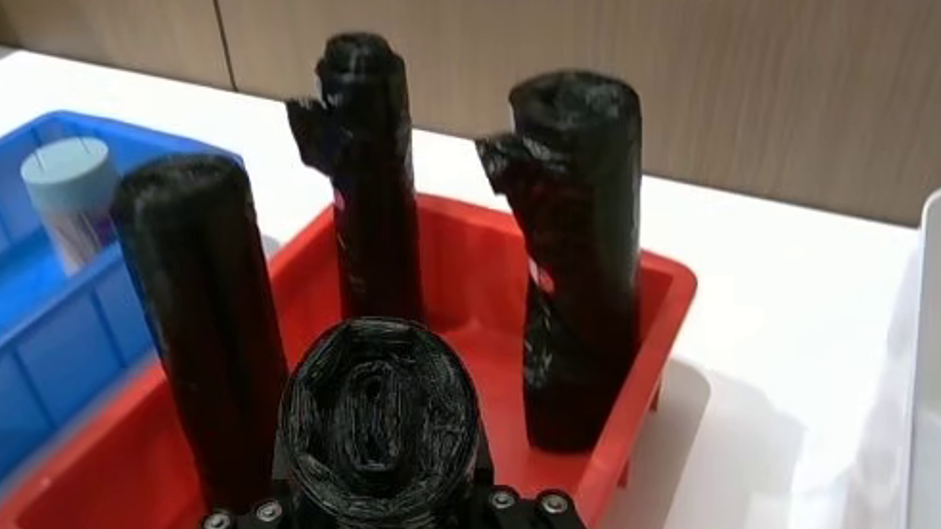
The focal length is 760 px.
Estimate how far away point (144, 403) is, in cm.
29.1
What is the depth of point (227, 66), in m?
0.67
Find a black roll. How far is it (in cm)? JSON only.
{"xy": [181, 209], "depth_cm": 23.2}
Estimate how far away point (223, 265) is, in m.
0.24
